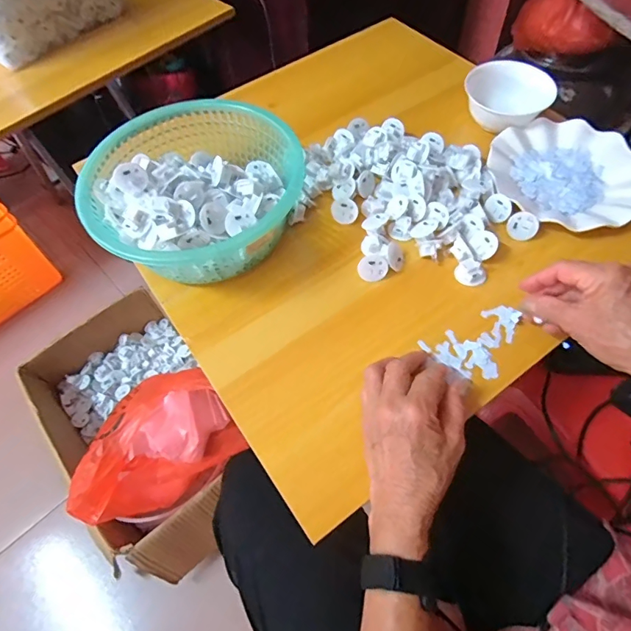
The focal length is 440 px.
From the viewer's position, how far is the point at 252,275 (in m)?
0.52

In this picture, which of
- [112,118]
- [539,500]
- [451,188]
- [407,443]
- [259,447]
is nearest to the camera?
[407,443]

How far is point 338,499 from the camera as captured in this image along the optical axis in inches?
15.01

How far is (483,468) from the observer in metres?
0.50

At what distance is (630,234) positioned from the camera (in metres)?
0.51

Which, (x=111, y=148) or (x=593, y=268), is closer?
(x=593, y=268)

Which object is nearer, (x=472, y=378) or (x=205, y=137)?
(x=472, y=378)

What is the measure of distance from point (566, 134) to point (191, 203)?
493 mm

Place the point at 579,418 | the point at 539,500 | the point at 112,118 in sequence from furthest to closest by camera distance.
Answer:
the point at 112,118 > the point at 579,418 > the point at 539,500

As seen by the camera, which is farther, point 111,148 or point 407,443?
point 111,148

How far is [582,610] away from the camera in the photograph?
345mm

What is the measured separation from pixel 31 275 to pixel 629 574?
1.23 meters

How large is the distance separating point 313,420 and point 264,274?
0.19 metres

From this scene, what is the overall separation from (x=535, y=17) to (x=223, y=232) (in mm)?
883

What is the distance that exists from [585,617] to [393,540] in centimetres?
16.4

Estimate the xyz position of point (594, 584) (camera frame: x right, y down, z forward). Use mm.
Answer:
(244, 235, 384)

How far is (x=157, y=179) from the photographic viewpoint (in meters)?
0.48

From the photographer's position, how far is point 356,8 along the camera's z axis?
1.27 metres

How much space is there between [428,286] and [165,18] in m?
0.78

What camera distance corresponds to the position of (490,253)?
0.48m

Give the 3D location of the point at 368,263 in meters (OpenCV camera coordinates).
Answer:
(0.059, -0.057, 0.484)

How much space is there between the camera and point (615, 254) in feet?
1.68

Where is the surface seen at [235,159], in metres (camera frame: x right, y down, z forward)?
(-0.105, -0.205, 0.580)
